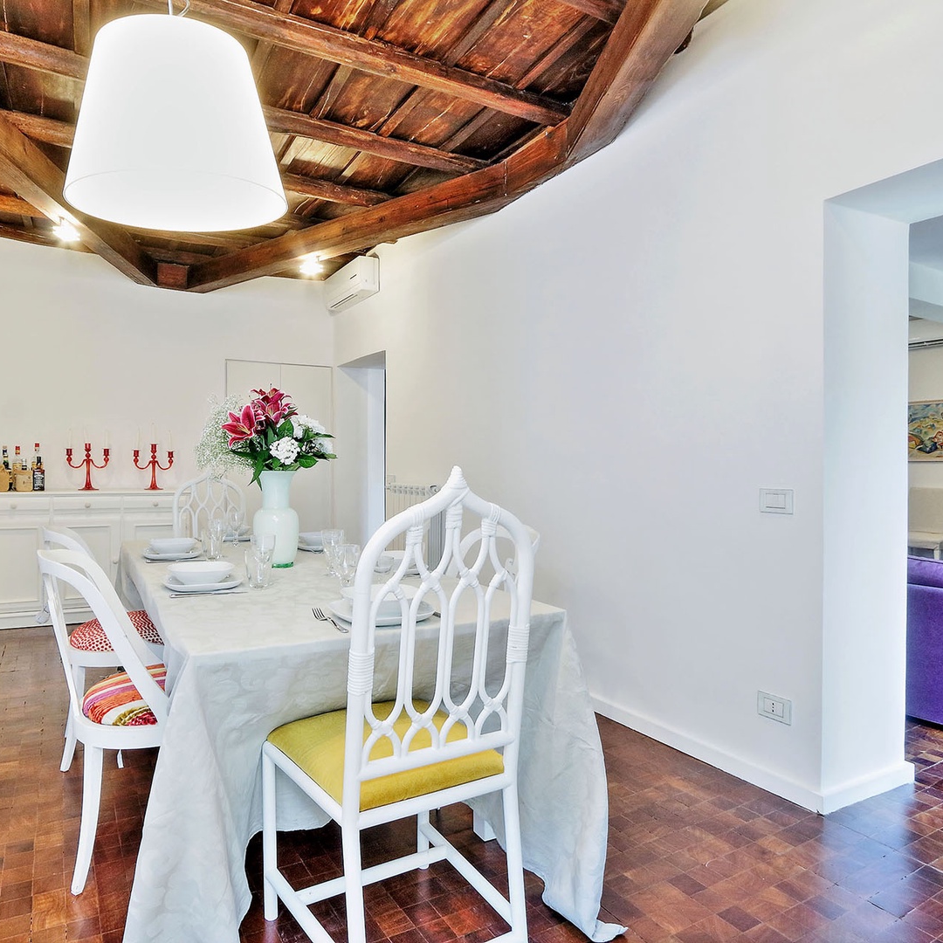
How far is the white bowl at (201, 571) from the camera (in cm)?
220.7
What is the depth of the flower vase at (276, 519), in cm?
264.3
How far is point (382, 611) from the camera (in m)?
1.743
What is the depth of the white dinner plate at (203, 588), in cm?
216.2
